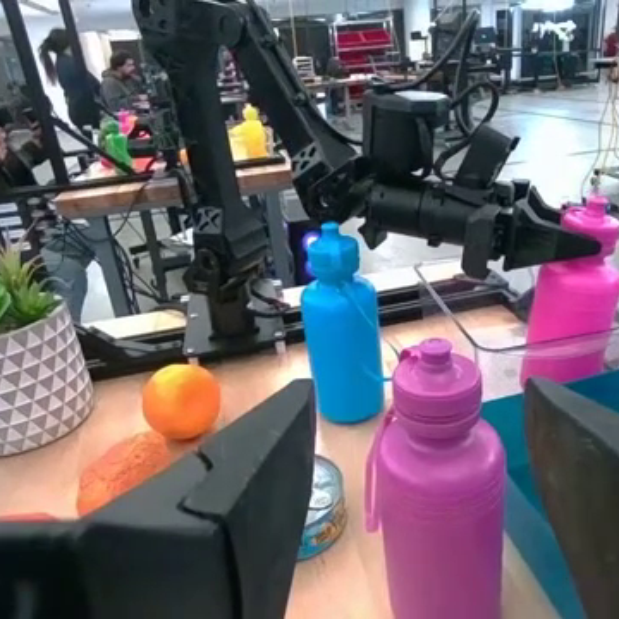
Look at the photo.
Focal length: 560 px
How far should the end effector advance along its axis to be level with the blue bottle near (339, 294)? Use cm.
38.1 cm
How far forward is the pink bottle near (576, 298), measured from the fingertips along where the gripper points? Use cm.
35.8 cm
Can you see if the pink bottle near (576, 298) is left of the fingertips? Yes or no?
No
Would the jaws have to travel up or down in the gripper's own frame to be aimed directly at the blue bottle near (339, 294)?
Down
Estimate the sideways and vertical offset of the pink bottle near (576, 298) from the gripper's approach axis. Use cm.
16.4 cm to the right; 10.8 cm down
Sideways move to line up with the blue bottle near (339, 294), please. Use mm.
43 mm to the left
